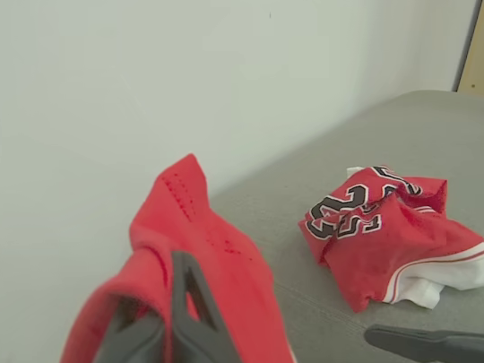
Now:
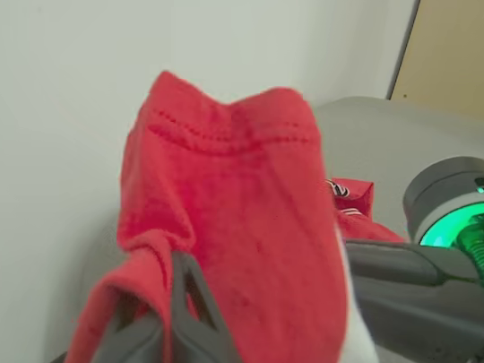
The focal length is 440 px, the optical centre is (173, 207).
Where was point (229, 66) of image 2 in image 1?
[289, 69]
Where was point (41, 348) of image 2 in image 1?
hidden
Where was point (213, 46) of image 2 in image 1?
[274, 50]
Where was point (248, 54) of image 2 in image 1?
[309, 55]
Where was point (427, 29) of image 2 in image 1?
out of view
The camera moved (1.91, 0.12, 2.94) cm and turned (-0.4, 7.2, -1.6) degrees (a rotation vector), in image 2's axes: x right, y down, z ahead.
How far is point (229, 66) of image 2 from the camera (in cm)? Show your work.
Match in image 1: (289, 69)
Lens distortion: small
Corrected for the turn = (289, 69) rotated by (0.4, -7.2, 1.6) degrees = (235, 72)
Disparity in x = 235 - 229 = 6 px, too small to triangulate
Depth by eye ~ 85.0 cm
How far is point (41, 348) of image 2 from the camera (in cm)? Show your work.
Match in image 1: hidden, so can't triangulate
Depth by eye ~ 73.0 cm
